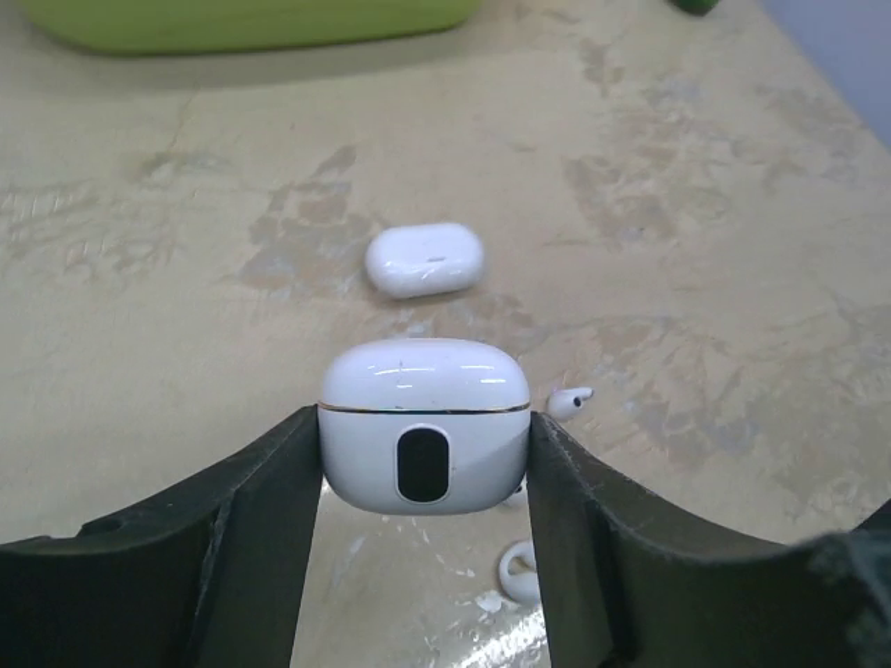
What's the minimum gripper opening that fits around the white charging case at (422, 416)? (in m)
0.050 m
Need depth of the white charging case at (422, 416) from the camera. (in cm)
12.7 cm
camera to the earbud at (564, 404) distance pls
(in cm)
28.6 cm
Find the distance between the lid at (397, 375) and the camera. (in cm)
12.8 cm
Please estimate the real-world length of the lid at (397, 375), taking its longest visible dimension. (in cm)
4.8 cm
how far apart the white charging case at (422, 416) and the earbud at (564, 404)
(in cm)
17.3 cm
